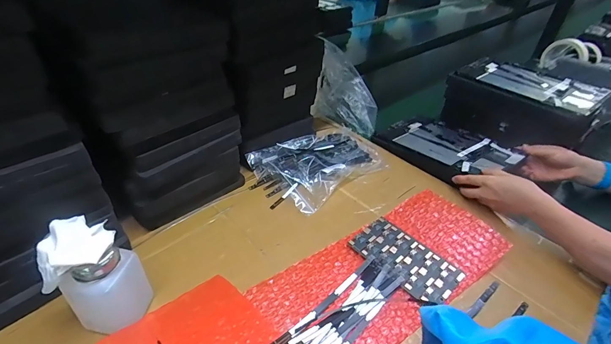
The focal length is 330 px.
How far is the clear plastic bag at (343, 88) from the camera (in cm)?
66.8
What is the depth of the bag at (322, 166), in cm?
57.8
